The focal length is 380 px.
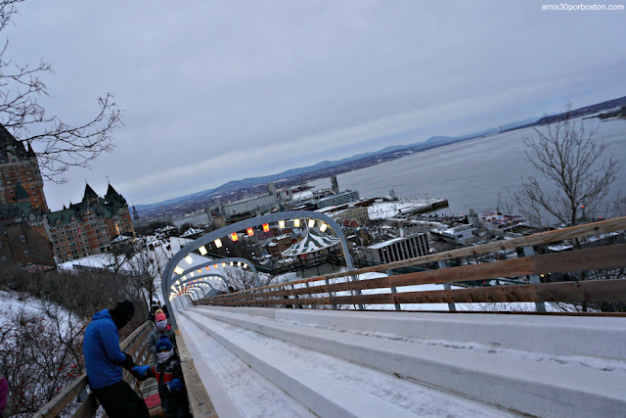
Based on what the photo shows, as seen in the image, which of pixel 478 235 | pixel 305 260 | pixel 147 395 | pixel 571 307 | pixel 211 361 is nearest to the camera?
pixel 211 361

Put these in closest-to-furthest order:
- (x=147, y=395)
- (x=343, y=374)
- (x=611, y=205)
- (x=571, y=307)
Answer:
(x=343, y=374) → (x=147, y=395) → (x=571, y=307) → (x=611, y=205)

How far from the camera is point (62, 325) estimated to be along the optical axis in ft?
70.2

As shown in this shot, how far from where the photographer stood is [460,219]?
77.2 m

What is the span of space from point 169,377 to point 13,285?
35.2 metres

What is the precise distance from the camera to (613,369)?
2.21 m

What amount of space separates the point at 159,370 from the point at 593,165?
268 ft

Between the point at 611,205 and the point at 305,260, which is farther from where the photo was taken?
the point at 611,205

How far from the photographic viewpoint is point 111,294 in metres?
30.6

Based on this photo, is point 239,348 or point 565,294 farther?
point 239,348

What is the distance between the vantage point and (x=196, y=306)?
25.6 meters

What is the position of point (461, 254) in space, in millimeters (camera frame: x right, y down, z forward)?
(1504, 457, 3855)

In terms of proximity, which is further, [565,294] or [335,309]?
[335,309]

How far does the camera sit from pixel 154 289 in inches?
1455

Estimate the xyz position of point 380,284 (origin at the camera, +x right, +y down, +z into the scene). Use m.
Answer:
(0.91, 1.03, 5.19)

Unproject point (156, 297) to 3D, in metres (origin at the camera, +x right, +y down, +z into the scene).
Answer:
(-15.12, 8.48, 36.59)

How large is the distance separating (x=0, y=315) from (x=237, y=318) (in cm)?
1821

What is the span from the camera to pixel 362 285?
5676mm

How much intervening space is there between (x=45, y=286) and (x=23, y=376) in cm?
2604

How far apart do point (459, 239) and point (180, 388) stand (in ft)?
196

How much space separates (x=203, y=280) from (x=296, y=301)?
31.6 m

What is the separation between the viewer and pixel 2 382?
11.2 ft

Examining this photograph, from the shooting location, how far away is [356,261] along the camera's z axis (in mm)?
24641
